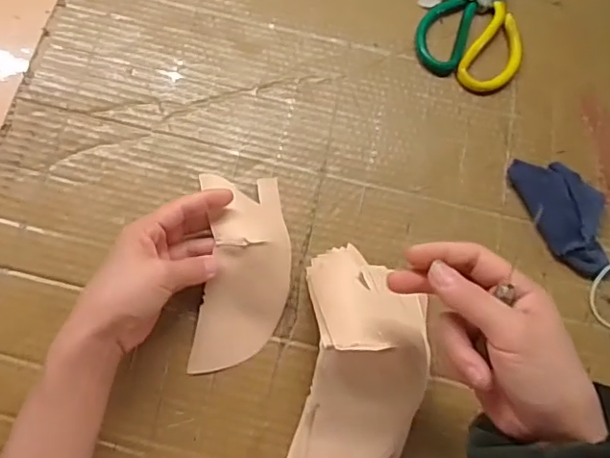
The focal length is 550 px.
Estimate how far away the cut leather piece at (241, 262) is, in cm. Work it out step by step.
Opposite edges: (222, 177), (208, 374)
Physical size ≈ 16.1 cm
Size in the image = √((222 − 208)² + (374 − 177)²) = 197 px
Distance from the camera = focal length × physical size / size in the image = 550 × 16.1 / 197 = 44.9 cm
